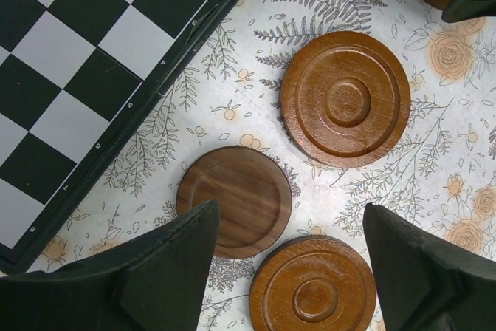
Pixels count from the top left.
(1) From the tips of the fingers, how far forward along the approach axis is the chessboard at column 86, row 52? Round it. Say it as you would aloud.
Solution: Eleven centimetres.
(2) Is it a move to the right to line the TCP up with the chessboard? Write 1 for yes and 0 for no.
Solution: 0
